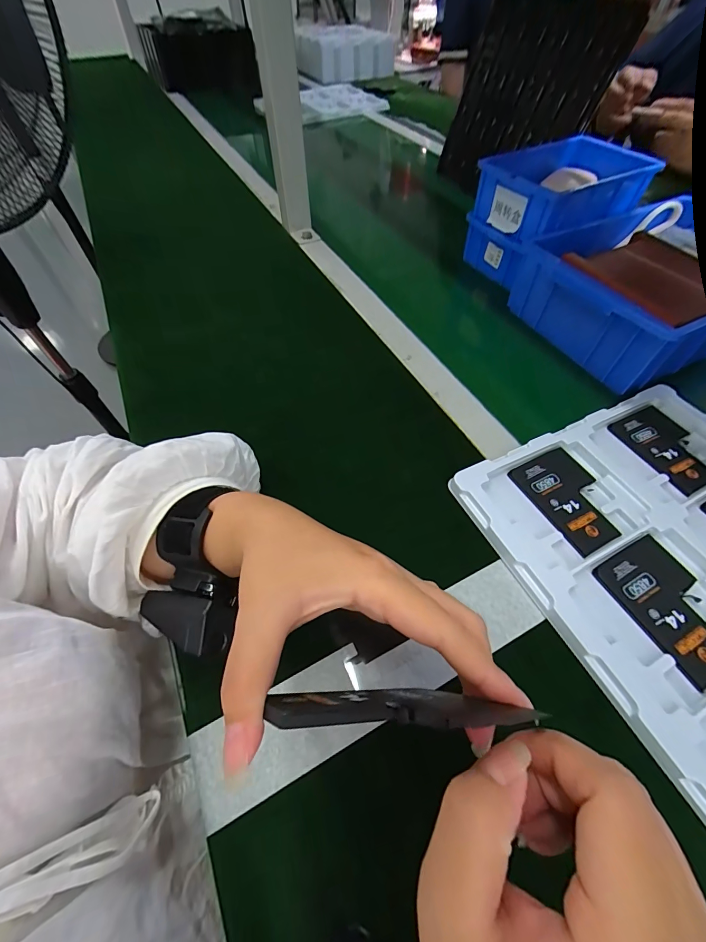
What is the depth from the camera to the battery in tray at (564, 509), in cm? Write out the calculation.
Edge pixels: (532, 458), (610, 542)
Physical size across the line of sight ~ 10.2 cm
Apparent size = sqrt((610 - 532)**2 + (542 - 458)**2) = 115 px
Focal length ~ 360 px
Depth = focal length * physical size / apparent size = 360 * 10.2 / 115 = 31.9 cm
